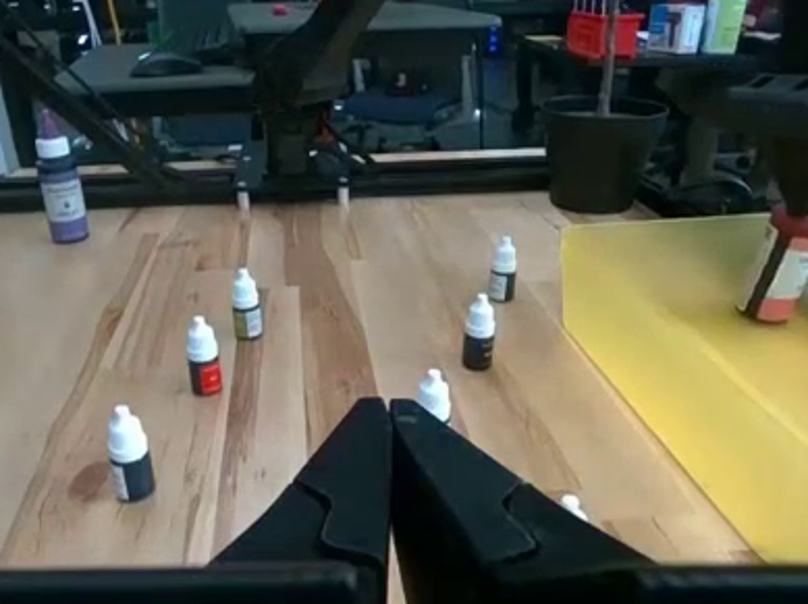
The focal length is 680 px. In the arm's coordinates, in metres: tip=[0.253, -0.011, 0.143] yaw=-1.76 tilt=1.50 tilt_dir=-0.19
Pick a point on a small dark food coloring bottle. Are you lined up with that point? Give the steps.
Small dark food coloring bottle: pixel (131, 459)
Going straight down, the gripper lands: below the image
Error right in the image ≈ -0.106 m
Error up in the image ≈ 0.168 m
Image right, in the arm's axes = (cos(yaw), sin(yaw)) = (cos(-1.76), sin(-1.76)) = (-0.188, -0.982)
Image up, in the arm's axes = (-sin(yaw), cos(yaw)) = (0.982, -0.188)
Move = error right × image right + error up × image up = -0.106 × (-0.188, -0.982) + 0.168 × (0.982, -0.188) = (0.185, 0.073) m
New position = tip + move = (0.253, -0.011) + (0.185, 0.073) = (0.438, 0.062) m
Distance to move = √(0.185² + 0.073²) = 0.199 m
Lined up (within 0.02 m)? 0.199 ≥ 0.02, so no
